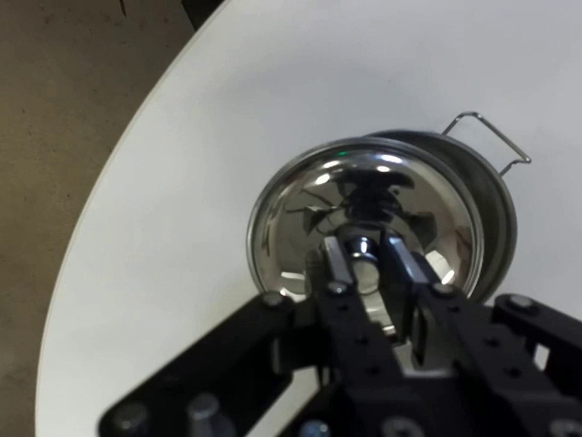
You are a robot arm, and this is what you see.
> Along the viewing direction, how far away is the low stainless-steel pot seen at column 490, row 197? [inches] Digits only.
7.2
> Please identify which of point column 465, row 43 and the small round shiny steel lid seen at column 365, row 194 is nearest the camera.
small round shiny steel lid seen at column 365, row 194
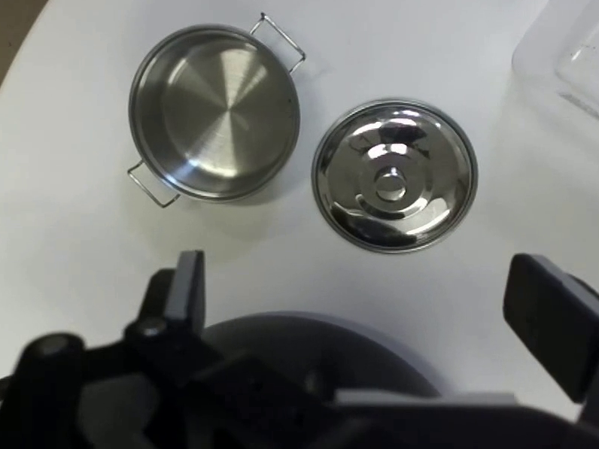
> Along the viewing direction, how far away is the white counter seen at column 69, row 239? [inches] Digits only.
15.5
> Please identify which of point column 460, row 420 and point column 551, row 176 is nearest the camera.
point column 460, row 420
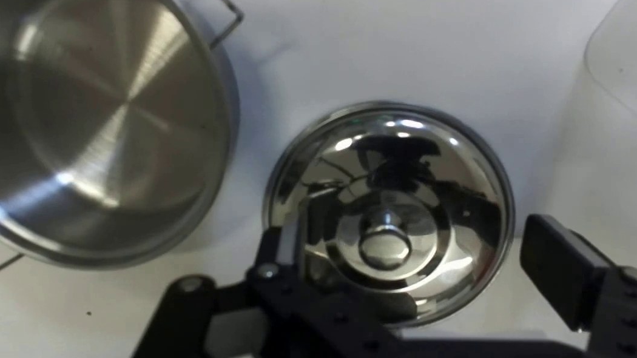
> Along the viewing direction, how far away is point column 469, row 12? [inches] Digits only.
5.7
